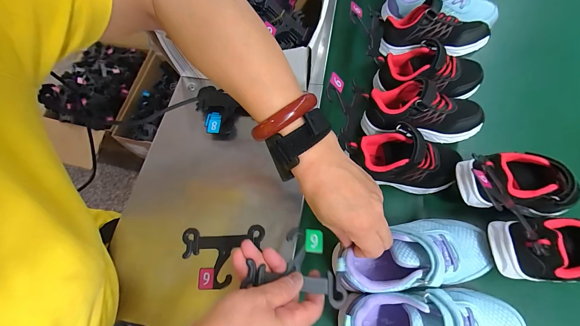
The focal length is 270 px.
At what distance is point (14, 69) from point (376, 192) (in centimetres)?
28.1

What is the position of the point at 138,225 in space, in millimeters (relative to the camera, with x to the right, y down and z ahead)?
(-248, 103, 435)

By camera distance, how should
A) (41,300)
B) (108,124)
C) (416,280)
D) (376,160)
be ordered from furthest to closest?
(108,124) > (376,160) > (416,280) > (41,300)

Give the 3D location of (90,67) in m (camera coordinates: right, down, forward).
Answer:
(-0.788, -0.377, 1.054)

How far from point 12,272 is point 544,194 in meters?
0.453

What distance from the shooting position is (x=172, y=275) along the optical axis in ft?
1.408

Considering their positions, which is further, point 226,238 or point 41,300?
point 226,238

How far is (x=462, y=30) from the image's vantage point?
0.401m

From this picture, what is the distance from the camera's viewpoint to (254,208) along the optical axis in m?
0.496

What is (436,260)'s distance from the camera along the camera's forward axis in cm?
25.7

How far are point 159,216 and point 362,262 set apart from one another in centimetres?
34.1

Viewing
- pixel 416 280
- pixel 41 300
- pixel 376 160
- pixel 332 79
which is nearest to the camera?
pixel 41 300

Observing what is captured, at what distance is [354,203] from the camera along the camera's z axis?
238 mm

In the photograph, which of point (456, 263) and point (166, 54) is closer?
point (456, 263)

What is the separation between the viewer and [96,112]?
1.031m

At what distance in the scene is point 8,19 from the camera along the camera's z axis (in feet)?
0.505

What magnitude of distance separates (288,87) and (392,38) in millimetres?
290

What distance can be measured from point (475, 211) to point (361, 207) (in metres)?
0.211

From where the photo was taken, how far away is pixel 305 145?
0.239 m

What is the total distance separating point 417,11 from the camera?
414mm

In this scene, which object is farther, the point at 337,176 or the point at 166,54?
the point at 166,54

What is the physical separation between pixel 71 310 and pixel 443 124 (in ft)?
1.385

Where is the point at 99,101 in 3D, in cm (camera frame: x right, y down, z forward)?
(-73.6, -23.9, 102.8)
